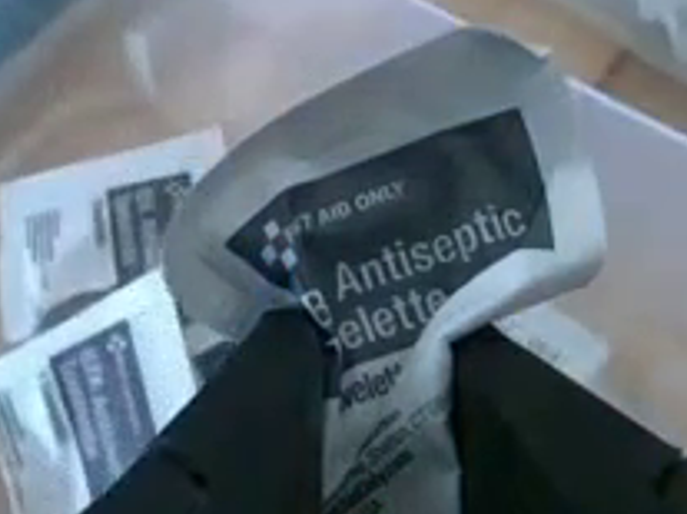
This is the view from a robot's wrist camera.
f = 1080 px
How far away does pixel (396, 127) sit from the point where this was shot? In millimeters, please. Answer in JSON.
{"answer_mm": 107}
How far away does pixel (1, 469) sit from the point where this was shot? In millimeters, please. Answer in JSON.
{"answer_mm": 223}
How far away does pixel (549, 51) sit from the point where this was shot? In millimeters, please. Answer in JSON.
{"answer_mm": 277}
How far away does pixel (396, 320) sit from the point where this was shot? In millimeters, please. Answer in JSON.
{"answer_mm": 102}
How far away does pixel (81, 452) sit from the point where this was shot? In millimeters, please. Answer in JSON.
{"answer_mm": 212}
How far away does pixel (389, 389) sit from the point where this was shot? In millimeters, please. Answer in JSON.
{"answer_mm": 101}
